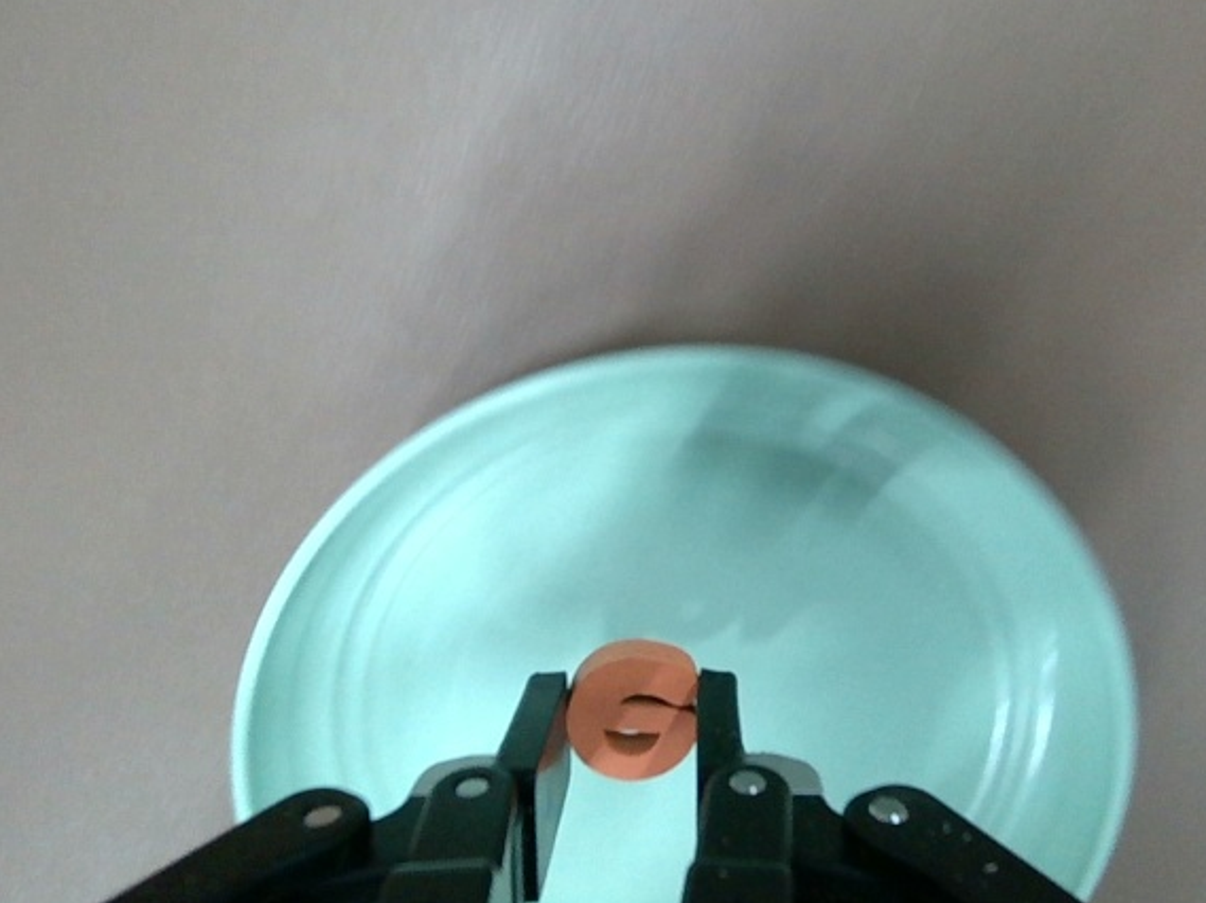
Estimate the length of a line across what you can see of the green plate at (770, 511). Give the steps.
Physical size ≈ 17.4 cm
Edges: (292, 562), (1127, 642)
Size in pixels = √((1127 − 292)² + (642 − 562)²) = 839 px
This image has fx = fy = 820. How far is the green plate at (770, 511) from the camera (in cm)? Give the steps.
Distance from the camera = focal length × physical size / size in pixels = 820 × 17.4 / 839 = 17.0 cm
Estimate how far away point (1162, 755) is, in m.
0.213
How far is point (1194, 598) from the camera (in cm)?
20.4
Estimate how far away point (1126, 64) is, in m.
0.175
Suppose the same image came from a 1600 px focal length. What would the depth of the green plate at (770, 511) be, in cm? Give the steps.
Distance from the camera = focal length × physical size / size in pixels = 1600 × 17.4 / 839 = 33.2 cm
